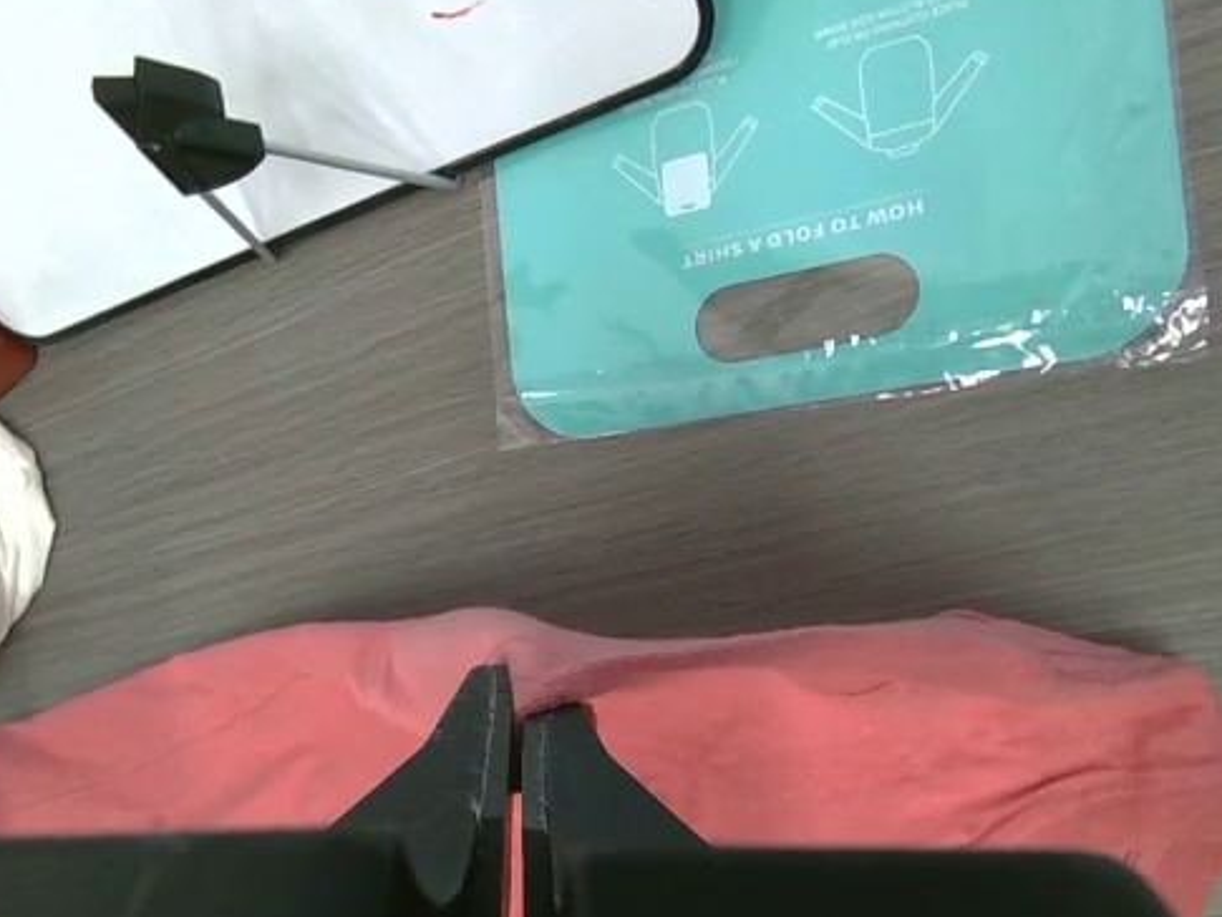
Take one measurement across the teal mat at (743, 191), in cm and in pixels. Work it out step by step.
Real size: about 26.2 cm
Opposite edges: (484, 225), (1181, 135)
Apparent size = sqrt((1181 - 484)^2 + (225 - 135)^2) = 703 px
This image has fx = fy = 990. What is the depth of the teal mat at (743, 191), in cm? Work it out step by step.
Depth = focal length * real size / apparent size = 990 * 26.2 / 703 = 36.9 cm
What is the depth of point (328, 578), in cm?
47.6
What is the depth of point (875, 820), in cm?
33.9
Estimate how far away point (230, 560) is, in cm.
50.4
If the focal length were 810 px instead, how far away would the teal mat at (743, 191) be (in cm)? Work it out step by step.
Depth = focal length * real size / apparent size = 810 * 26.2 / 703 = 30.2 cm
